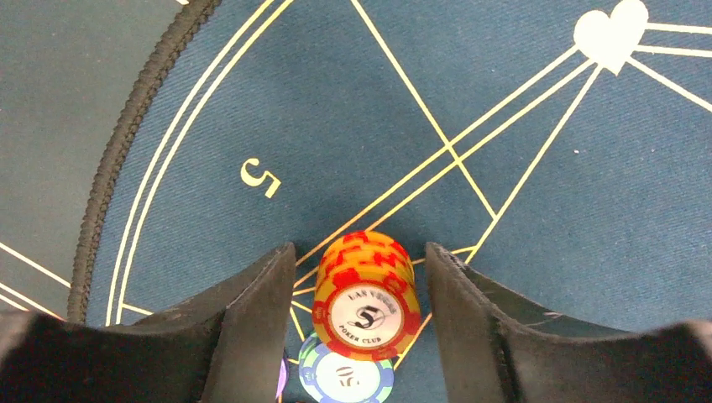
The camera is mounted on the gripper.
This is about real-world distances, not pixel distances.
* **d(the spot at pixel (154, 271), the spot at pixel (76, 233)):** 4 cm.
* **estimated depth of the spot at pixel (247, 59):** 13 cm.
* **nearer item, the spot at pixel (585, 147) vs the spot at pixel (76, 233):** The spot at pixel (585, 147).
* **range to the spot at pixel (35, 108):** 15 cm.
